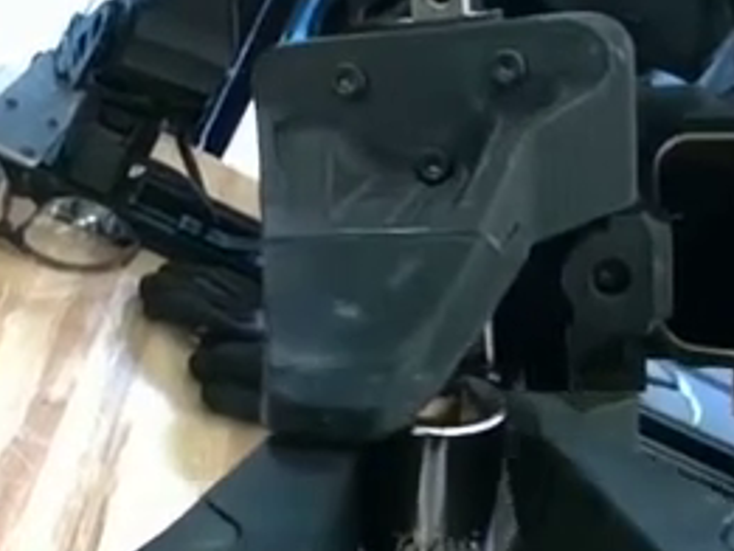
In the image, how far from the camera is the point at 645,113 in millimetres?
178

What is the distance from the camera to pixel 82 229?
57.7cm

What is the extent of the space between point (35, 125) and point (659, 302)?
53.0 cm

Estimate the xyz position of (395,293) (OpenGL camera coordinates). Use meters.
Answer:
(0.003, -0.002, -0.108)

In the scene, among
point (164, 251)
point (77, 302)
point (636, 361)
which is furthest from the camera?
point (164, 251)

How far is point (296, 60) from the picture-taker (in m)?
0.140

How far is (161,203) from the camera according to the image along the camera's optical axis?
2.055 feet

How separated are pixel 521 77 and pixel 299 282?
4.8cm

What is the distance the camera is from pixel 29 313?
1.631 ft

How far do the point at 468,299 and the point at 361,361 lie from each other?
1.8cm

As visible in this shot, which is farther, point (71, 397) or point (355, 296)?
point (71, 397)

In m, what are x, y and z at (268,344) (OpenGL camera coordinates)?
(-0.011, -0.008, -0.104)

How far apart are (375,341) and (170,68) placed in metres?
0.475

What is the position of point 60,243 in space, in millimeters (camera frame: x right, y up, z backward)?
(-191, 20, -558)

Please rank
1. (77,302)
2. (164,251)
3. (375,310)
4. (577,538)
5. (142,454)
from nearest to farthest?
(577,538) → (375,310) → (142,454) → (77,302) → (164,251)

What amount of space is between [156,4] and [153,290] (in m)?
0.169

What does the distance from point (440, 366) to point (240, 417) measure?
42.8cm

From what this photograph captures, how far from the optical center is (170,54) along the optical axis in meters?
0.537

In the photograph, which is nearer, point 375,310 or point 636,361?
point 375,310

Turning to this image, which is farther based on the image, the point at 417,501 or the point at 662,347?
the point at 662,347

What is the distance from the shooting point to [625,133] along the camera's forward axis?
5.40 inches

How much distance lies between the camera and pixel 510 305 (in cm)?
16.9

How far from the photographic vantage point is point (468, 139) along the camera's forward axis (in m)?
0.136
